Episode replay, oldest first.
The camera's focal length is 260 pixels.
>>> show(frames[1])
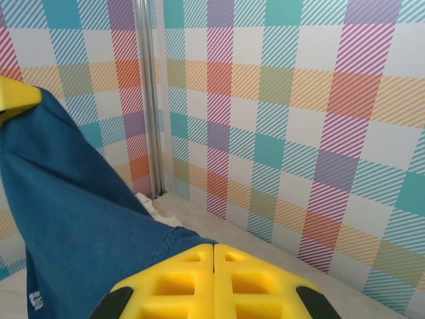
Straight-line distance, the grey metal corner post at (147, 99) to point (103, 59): 19.9 cm.
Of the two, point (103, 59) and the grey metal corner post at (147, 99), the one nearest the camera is point (103, 59).
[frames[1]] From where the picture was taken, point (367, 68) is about 50.2 cm away.
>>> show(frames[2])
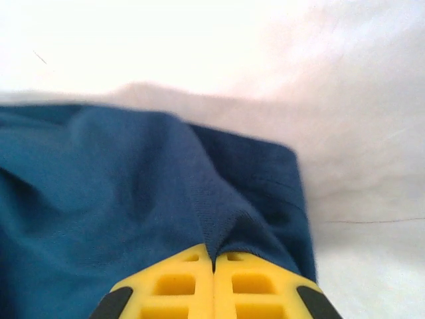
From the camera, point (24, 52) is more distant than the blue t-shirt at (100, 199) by 5.5 cm.
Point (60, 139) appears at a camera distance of 16.2 cm.
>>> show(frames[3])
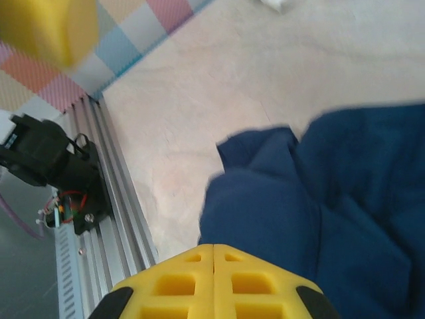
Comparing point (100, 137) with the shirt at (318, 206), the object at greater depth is point (100, 137).
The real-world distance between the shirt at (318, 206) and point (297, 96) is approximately 21.0 cm.
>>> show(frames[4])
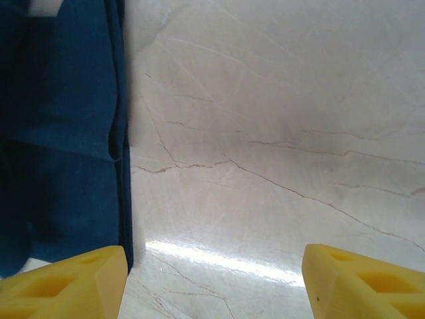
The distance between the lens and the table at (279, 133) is 14.1 cm.
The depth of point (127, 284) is 18.6 cm.
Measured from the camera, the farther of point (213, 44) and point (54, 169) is point (54, 169).
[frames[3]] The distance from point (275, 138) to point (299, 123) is 7.0 cm.
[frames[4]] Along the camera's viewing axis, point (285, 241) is 14.5 cm out.
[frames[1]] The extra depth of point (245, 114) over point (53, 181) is 50.5 cm.
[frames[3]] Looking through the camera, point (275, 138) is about 27.9 cm away.
